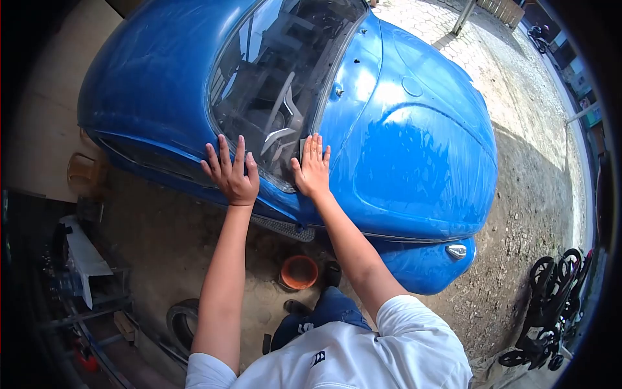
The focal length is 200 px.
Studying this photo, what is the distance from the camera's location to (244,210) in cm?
42.3

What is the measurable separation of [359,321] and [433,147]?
0.641 metres

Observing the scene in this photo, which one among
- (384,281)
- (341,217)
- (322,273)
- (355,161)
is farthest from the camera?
(322,273)

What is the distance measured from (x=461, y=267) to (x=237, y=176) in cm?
109.0

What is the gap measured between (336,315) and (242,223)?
0.464 m

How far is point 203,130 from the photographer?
1.054 ft

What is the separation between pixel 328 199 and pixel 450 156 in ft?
1.660

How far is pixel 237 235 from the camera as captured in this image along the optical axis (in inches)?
15.36

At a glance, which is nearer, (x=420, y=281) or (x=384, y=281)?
(x=384, y=281)

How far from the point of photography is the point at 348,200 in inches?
23.77

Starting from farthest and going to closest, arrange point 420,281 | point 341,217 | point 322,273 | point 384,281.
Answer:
1. point 322,273
2. point 420,281
3. point 341,217
4. point 384,281

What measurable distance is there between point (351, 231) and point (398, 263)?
461mm

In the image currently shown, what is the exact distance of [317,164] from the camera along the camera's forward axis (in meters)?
0.557

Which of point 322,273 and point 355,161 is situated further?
point 322,273

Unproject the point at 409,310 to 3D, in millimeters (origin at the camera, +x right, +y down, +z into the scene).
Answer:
(162, 175, 257)

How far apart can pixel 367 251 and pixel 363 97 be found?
0.476m

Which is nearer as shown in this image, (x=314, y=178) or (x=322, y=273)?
(x=314, y=178)

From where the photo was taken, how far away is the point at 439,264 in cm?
71.8

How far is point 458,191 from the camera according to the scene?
0.608 m

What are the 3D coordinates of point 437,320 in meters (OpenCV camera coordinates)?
(0.197, 0.181, 0.217)

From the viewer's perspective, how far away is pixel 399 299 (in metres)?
0.291

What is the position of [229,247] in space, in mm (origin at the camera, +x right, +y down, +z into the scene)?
(-160, 91, 369)

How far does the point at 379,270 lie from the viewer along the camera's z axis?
1.275ft
